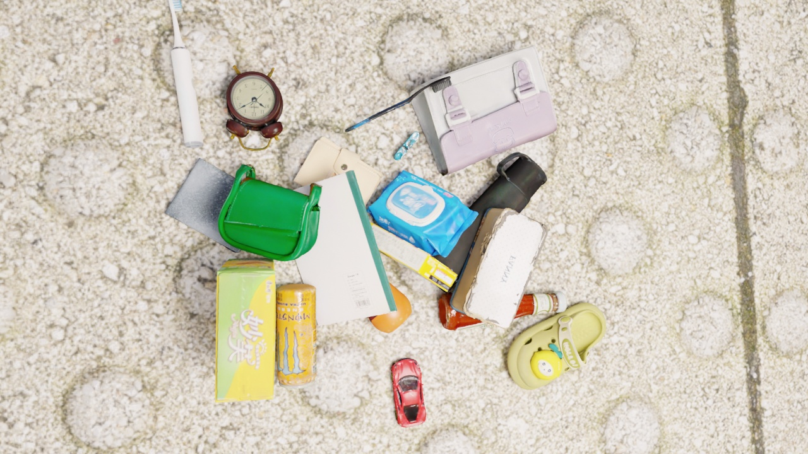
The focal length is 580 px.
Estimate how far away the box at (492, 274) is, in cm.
85.5
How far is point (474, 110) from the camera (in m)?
0.850
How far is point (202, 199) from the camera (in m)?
0.846
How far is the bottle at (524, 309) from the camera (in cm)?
92.4
